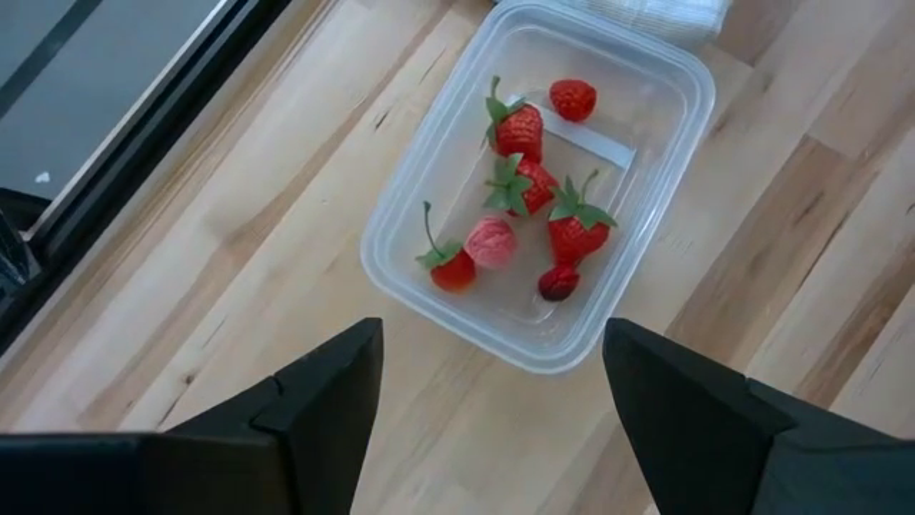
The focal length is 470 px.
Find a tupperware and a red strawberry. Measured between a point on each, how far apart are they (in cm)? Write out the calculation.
Tupperware: pixel (644, 102), depth ≈ 27.8 cm
Red strawberry: pixel (574, 93), depth ≈ 26.3 cm
Offset across the image ≈ 4.6 cm
Depth offset = 27.8 - 26.3 = 1.5 cm
Straight-line distance = sqrt(offset across the image^2 + depth offset^2) = sqrt(4.6^2 + 1.5^2) = 4.8 cm
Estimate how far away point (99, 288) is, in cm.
29.5
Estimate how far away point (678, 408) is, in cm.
7.8
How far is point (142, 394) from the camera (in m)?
0.281
